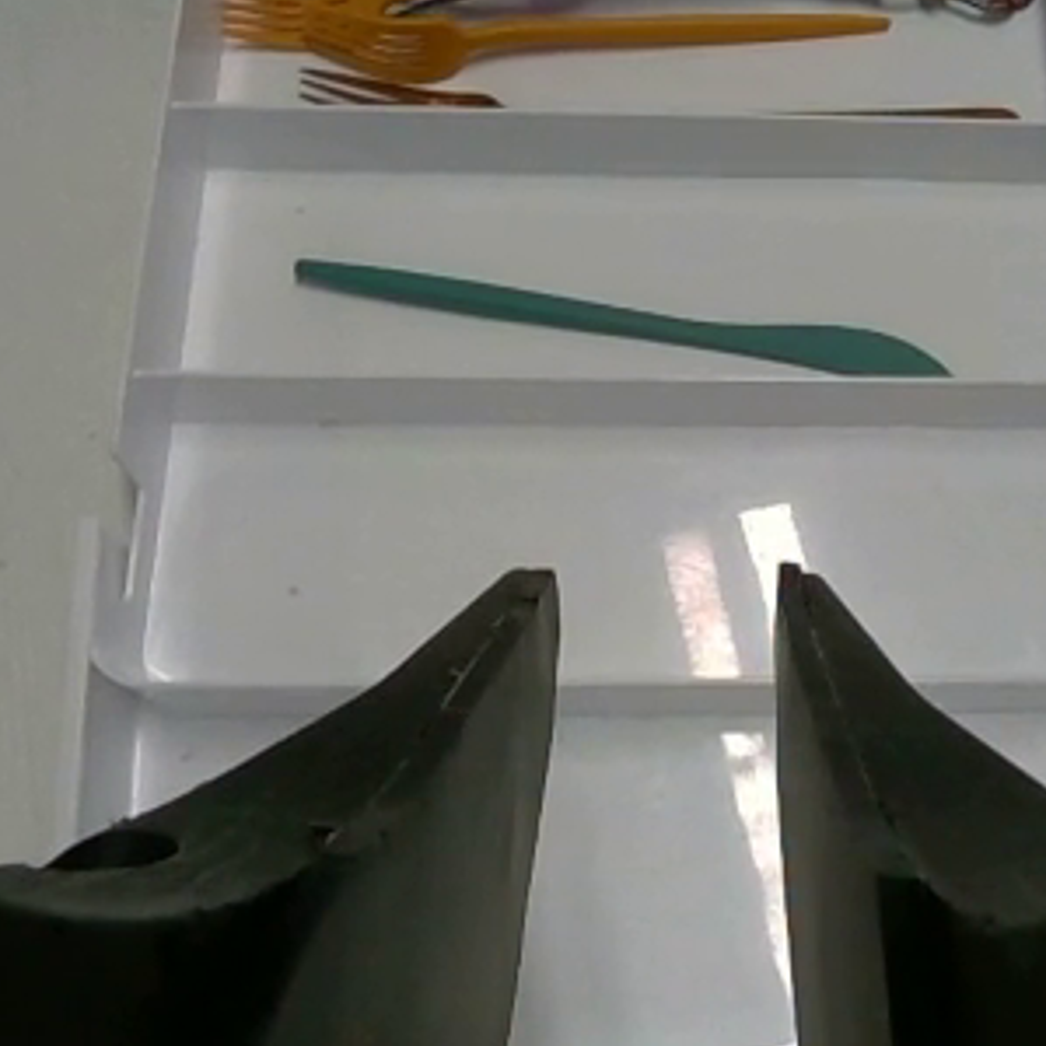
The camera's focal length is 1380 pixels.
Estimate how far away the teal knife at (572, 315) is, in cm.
39.2
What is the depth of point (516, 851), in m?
0.128
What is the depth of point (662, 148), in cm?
40.0
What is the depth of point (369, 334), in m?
0.385
